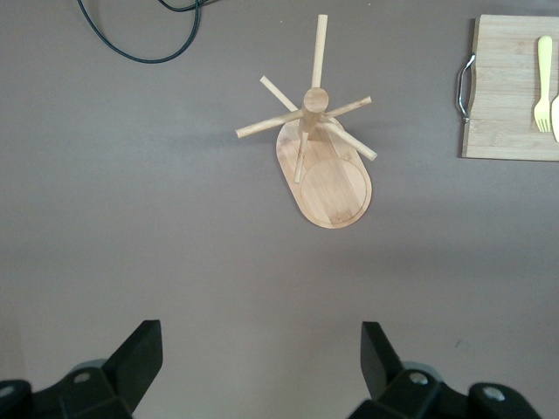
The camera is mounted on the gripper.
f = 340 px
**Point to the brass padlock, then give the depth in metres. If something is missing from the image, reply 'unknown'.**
unknown

**Where in the image do you see the mug tree, and how far from the camera (in metres)? If something is missing from the image, reply 'unknown'.**
(323, 157), 0.606 metres

**For this image, determine the depth of point (0, 264). Use metres. Leave out the unit.**
0.648

**What's the distance from my viewpoint to the fork? Use metres. Leave out the unit. If something is missing from the image, reply 'unknown'.**
0.571

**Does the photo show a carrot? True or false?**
false

